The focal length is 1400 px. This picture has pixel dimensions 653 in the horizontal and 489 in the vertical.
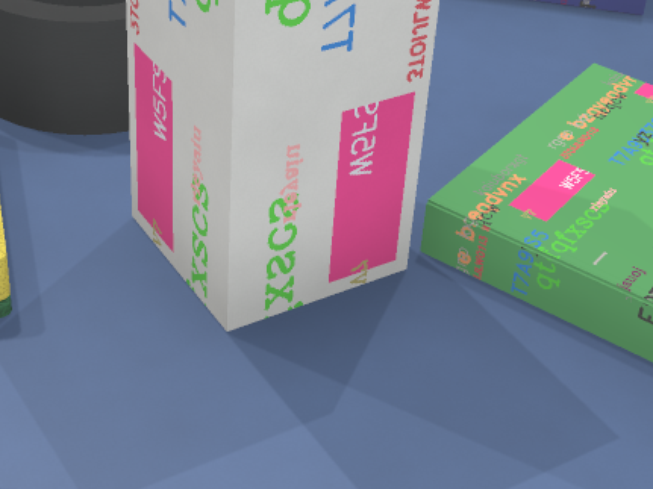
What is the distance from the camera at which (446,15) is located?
0.62 m

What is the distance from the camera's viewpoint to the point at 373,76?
0.41 m

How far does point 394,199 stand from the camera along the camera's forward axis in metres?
0.45

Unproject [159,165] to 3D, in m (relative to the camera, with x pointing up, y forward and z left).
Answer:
(0.025, 0.451, 0.054)

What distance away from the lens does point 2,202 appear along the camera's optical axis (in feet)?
1.61

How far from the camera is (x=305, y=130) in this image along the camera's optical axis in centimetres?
41.1

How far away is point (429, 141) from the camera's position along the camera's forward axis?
538mm

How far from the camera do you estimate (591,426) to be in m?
0.42

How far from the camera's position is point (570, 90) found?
1.747 ft

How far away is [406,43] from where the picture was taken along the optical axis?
413 mm
